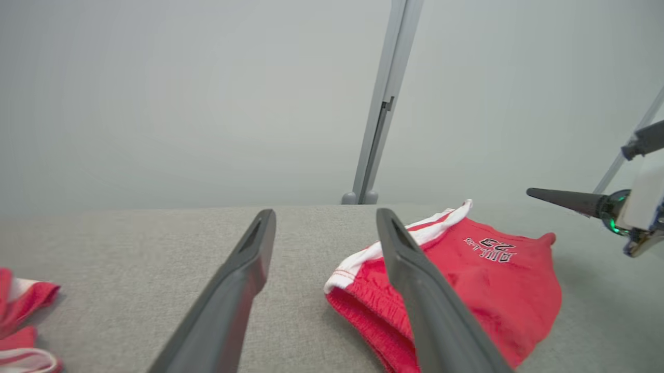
Guess how far pixel <213, 154> is from the lens. Roughly is fine. Answer: 54 cm
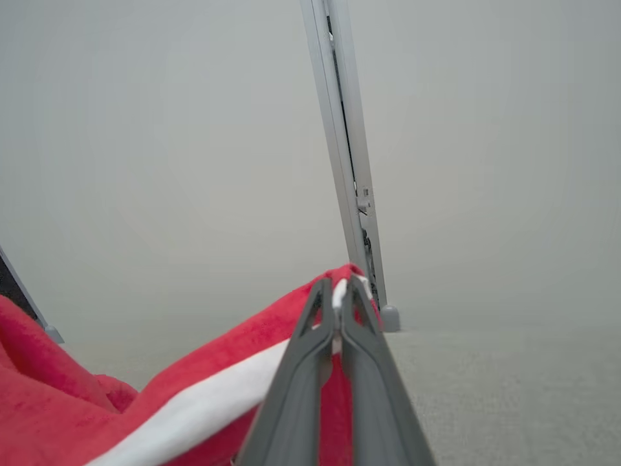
Guess how far pixel <555, 363> is from the lens. Roughly is fine. Answer: 30 cm
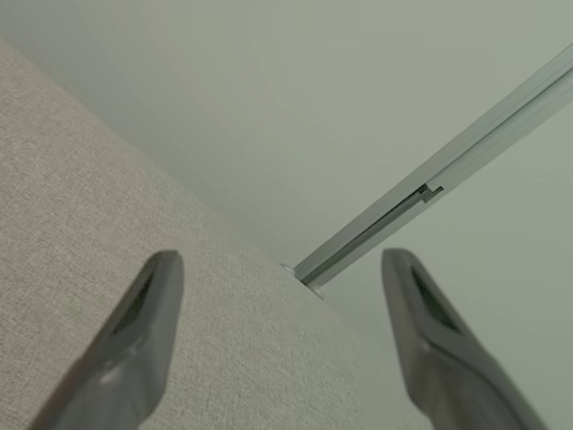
Guess how far pixel <87, 242> is from the lens. Roughly is fine. Answer: 29 cm
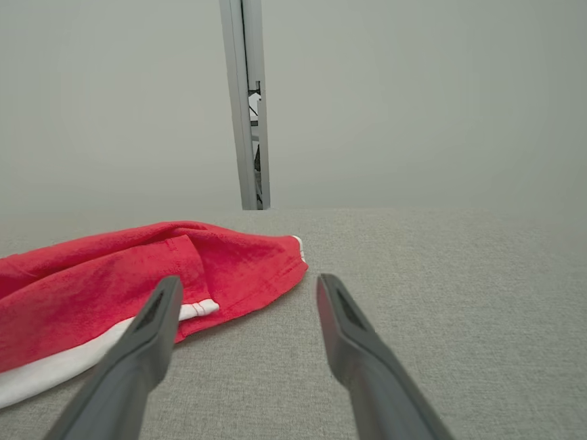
Guess how far pixel <63, 78> is from the lens. Roughly is fine. Answer: 59 cm
